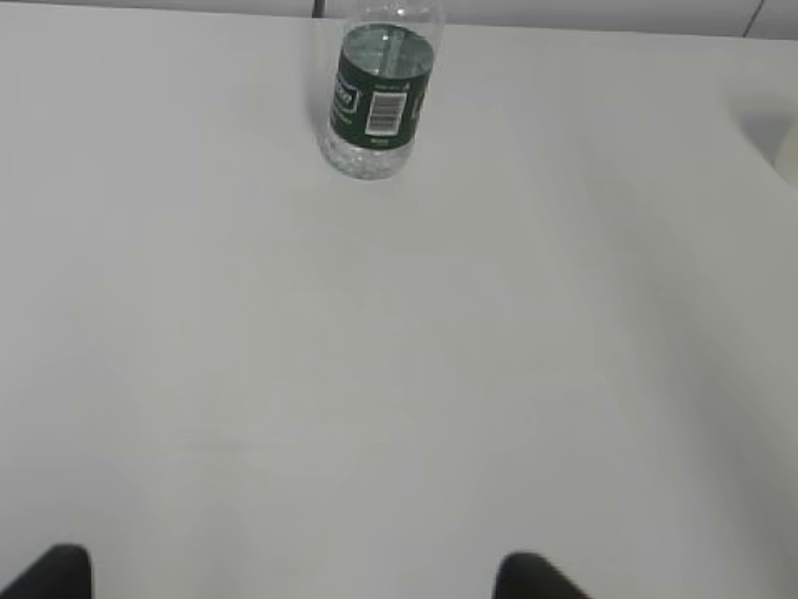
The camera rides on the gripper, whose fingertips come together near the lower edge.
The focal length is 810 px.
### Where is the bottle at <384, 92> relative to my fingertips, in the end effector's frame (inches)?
It's 2.1 in right, 2.1 in up and 16.6 in forward.

